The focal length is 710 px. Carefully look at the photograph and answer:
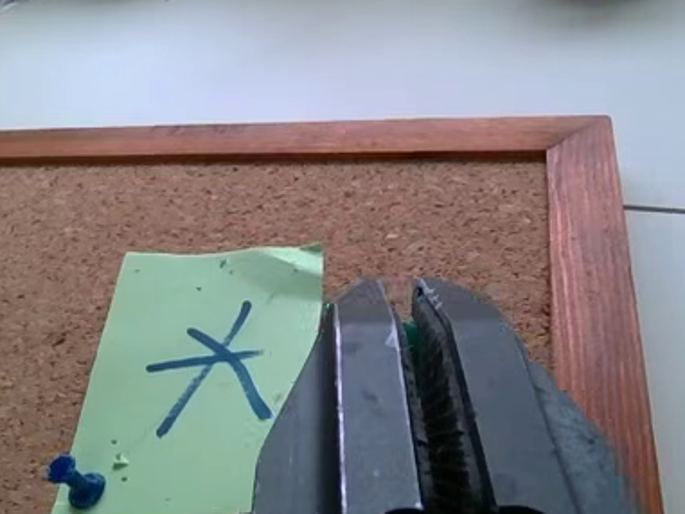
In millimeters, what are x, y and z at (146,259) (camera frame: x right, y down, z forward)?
(-54, 1, 195)

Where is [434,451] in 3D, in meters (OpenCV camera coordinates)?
(0.009, 0.019, 0.069)

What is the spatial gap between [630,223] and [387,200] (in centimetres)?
6.5

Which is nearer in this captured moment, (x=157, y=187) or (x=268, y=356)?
(x=268, y=356)

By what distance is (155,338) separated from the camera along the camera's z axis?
17.2cm

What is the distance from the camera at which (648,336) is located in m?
0.163

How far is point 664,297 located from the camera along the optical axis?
0.170m

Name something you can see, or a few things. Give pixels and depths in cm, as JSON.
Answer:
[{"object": "small blue pushpin", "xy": [76, 480], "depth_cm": 13.9}, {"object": "green note", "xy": [202, 385], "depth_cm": 15.9}]

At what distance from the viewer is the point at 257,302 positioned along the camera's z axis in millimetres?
176

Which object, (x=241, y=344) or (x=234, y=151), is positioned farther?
(x=234, y=151)

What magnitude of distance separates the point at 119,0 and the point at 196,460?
0.286 metres

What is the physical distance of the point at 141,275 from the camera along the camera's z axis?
0.190 m

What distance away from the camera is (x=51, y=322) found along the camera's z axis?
7.18 inches

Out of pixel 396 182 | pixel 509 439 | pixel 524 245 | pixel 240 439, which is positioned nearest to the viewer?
pixel 509 439

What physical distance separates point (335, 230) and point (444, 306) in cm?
11.1

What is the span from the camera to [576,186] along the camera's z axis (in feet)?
0.623

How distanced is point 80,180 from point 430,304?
0.175 m

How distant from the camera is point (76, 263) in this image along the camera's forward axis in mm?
199
